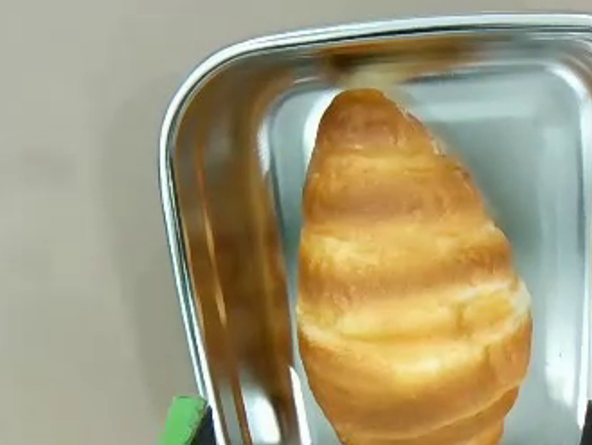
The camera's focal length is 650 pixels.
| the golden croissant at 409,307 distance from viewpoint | 16.4 centimetres |
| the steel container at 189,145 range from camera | 16.1 centimetres |
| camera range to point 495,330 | 16.5 centimetres |
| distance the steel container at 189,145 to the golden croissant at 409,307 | 6.9 centimetres |
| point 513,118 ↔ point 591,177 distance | 3.1 centimetres |
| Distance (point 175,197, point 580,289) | 13.1 centimetres |
